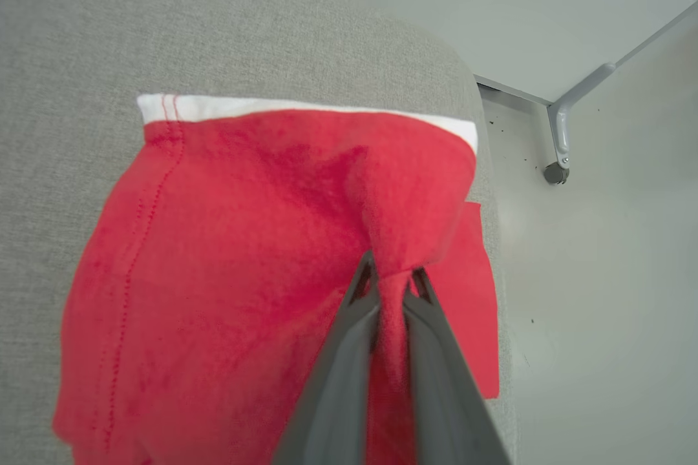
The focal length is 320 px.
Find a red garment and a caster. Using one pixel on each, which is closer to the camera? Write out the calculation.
Red garment: at (258, 196), depth ≈ 16.5 cm
Caster: at (556, 173), depth ≈ 85.2 cm
Comparison: 16.5 < 85.2
Closer to the camera: red garment
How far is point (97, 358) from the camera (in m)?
0.141
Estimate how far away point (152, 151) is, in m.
0.171
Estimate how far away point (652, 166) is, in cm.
112.2
